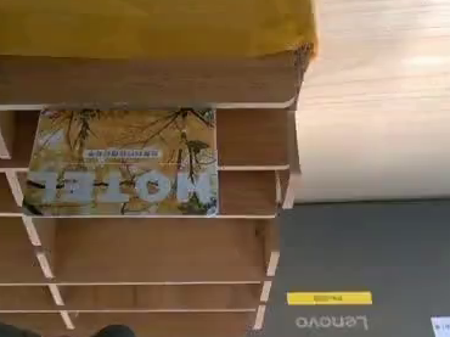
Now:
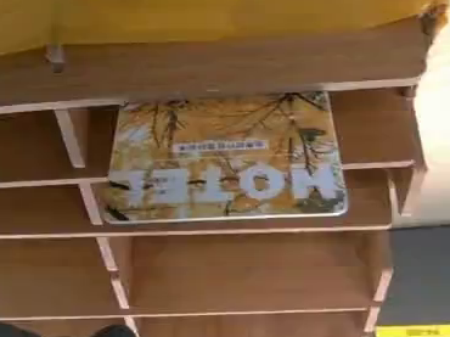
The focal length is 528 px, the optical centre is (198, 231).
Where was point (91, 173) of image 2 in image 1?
[16, 163]
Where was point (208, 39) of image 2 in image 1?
[118, 58]
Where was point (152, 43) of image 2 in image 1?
[70, 57]
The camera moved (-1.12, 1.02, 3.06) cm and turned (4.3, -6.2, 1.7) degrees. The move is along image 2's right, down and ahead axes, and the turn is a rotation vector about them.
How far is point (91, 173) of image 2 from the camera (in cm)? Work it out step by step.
Match in image 1: (16, 163)
Lens distortion: small
With the camera's turn undone = (16, 163) rotated by (-4.3, 6.2, -1.7) degrees = (78, 209)
Shift in y = 209 - 173 = 36 px
Pixels from centre = 209 - 231 = -22 px
Depth = (focal length × move down - pixels from centre × move ahead) / shift = (528 × 1.02 - (-22) × 3.06) / 36 = (538.56 - (-67.32)) / 36 = 605.88 / 36 = 16.8 cm
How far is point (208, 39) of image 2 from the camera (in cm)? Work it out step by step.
Match in image 1: (118, 58)
Lens distortion: small
With the camera's turn undone = (118, 58) rotated by (-4.3, 6.2, -1.7) degrees = (172, 104)
Shift in y = 104 - 39 = 65 px
Pixels from centre = 104 - 231 = -127 px
Depth = (focal length × move down - pixels from centre × move ahead) / shift = (528 × 1.02 - (-127) × 3.06) / 65 = (538.56 - (-388.62)) / 65 = 927.18 / 65 = 14.3 cm
